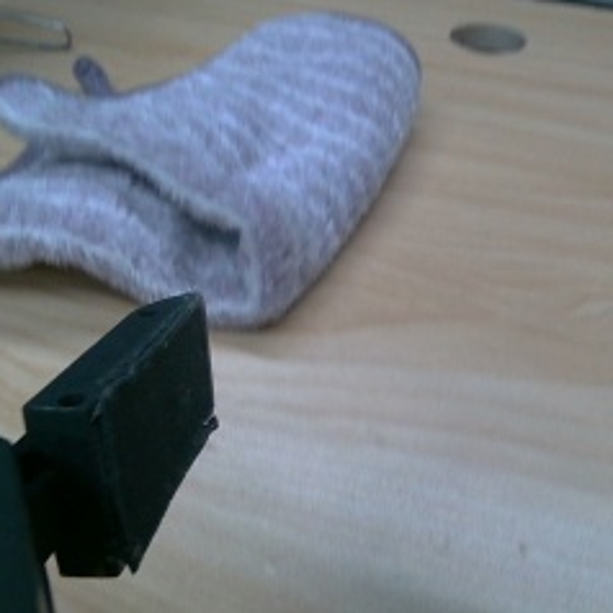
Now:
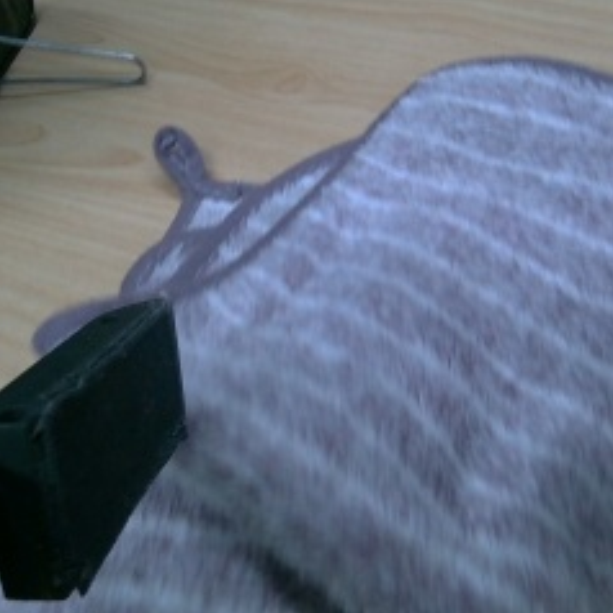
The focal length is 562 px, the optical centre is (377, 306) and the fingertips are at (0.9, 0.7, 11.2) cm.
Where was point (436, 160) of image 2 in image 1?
[257, 59]
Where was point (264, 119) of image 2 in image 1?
[157, 69]
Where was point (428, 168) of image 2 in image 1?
[252, 63]
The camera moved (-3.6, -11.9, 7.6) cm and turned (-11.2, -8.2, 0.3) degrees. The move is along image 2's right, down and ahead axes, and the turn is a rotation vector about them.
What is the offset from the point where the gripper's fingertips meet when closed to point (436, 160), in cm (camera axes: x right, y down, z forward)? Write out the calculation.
Match in image 1: (257, 59)
Lens distortion: small
With the camera's turn undone = (257, 59) rotated by (11.2, 8.2, -0.3) degrees = (329, -79)
Parallax in y = -79 - 160 = -239 px
Pixels from centre = -79 - 306 = -385 px
Depth = (focal length * move down - pixels from centre * move ahead) / parallax = (562 * (-11.9) - (-385) * 7.6) / (-239) = (-6687.8 - (-2926)) / (-239) = -3761.8 / (-239) = 15.7 cm
Right of the camera = (x - centre x) * depth / focal length = (436 - 377) * 15.7 / 562 = 1.6 cm
Down from the camera = (y - centre y) * depth / focal length = (160 - 306) * 15.7 / 562 = -4.1 cm
Offset = (right, down, depth) - fingertips = (1.6, -4.1, 15.7) - (0.9, 0.7, 11.2) = (0.7, -4.8, 4.5) cm
Between the fingers? no
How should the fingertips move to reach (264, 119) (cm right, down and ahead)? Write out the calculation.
Match in image 1: (157, 69)
Lens distortion: small
With the camera's turn undone = (157, 69) rotated by (11.2, 8.2, -0.3) degrees = (226, -57)
Parallax in y = -57 - 119 = -176 px
Pixels from centre = -57 - 306 = -363 px
Depth = (focal length * move down - pixels from centre * move ahead) / parallax = (562 * (-11.9) - (-363) * 7.6) / (-176) = (-6687.8 - (-2758.8)) / (-176) = -3929 / (-176) = 22.3 cm
Right of the camera = (x - centre x) * depth / focal length = (264 - 377) * 22.3 / 562 = -4.5 cm
Down from the camera = (y - centre y) * depth / focal length = (119 - 306) * 22.3 / 562 = -7.4 cm
Offset = (right, down, depth) - fingertips = (-4.5, -7.4, 22.3) - (0.9, 0.7, 11.2) = (-5.4, -8.1, 11.1) cm
Between the fingers? no
